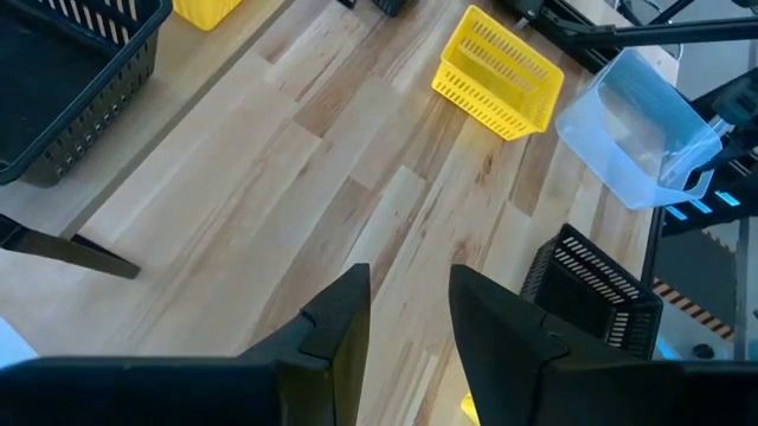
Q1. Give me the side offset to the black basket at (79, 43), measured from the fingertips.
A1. left: 0.183 m

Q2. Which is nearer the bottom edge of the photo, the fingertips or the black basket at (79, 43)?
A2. the fingertips

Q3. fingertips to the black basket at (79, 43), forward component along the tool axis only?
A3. around 0.140 m

